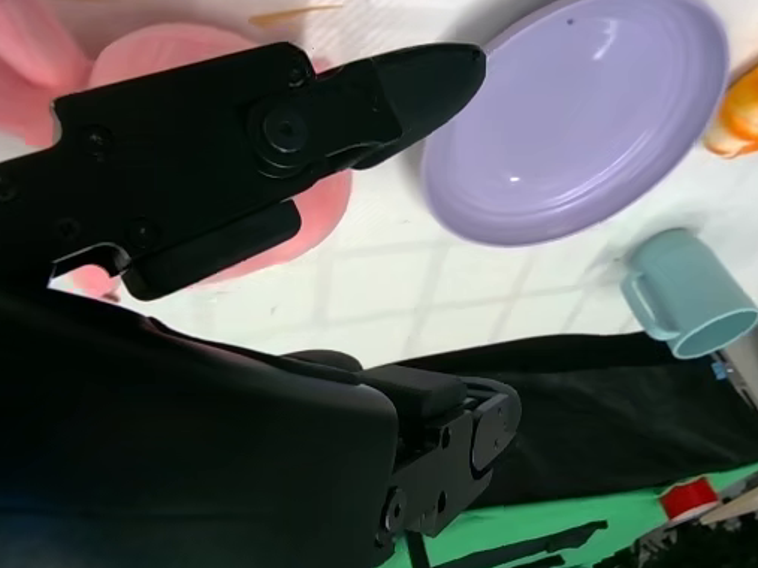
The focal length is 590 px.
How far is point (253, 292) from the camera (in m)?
0.429
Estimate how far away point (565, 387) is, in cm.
100.4
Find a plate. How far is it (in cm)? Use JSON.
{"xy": [603, 88], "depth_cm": 36.2}
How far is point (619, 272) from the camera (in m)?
0.565
